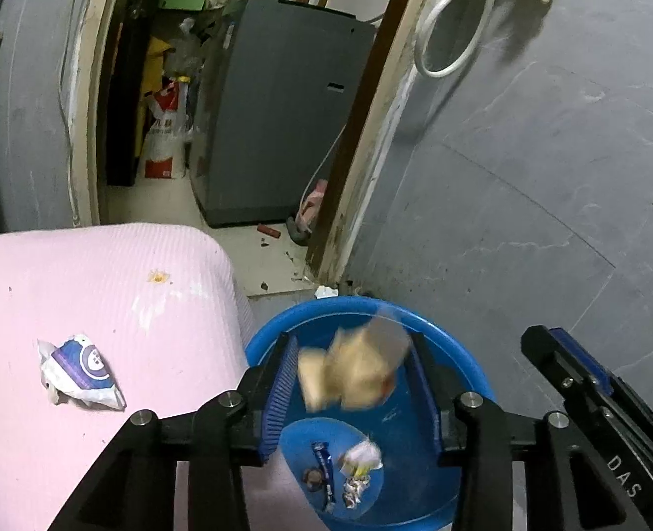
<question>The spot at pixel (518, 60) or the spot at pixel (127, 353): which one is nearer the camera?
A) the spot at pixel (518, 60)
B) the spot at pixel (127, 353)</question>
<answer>B</answer>
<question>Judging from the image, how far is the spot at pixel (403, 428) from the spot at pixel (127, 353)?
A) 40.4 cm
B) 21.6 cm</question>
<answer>A</answer>
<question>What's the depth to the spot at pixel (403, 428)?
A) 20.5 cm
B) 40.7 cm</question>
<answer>B</answer>
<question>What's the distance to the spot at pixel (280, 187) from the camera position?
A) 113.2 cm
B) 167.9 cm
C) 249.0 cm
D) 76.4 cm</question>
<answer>A</answer>
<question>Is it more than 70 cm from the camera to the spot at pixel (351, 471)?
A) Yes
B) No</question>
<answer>B</answer>
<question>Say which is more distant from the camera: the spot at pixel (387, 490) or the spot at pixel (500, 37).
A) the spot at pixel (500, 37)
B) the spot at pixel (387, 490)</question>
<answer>A</answer>
